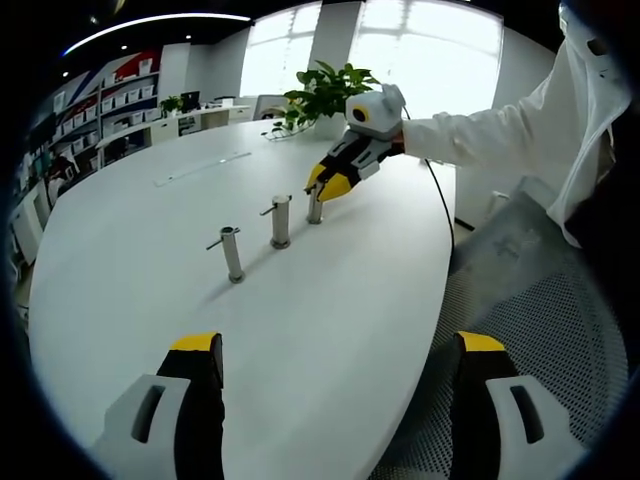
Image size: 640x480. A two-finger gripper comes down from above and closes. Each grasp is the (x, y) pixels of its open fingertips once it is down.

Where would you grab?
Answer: [[202, 272], [253, 247]]

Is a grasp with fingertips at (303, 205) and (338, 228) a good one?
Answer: No

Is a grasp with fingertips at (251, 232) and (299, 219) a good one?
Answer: Yes

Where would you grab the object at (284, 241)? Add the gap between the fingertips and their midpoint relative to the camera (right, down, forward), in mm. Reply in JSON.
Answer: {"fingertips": [[264, 210], [297, 234]], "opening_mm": 66, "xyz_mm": [-66, -28, 249]}

